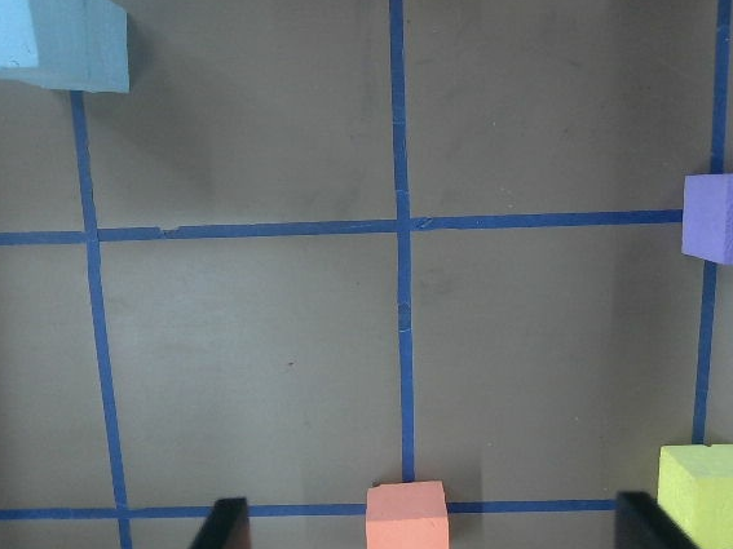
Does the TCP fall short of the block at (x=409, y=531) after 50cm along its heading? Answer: no
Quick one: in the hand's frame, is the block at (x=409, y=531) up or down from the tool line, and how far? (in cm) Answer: down: 14.9cm
